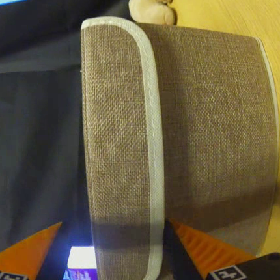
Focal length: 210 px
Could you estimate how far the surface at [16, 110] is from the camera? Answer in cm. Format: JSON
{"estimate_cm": 94.6}

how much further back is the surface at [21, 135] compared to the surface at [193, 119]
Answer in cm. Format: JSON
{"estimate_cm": 78.5}

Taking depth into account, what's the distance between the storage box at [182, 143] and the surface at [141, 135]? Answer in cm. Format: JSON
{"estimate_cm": 3.3}

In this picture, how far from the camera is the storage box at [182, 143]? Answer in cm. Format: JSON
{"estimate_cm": 14.4}

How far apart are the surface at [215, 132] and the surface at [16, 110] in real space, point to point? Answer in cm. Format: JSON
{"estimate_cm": 105.8}

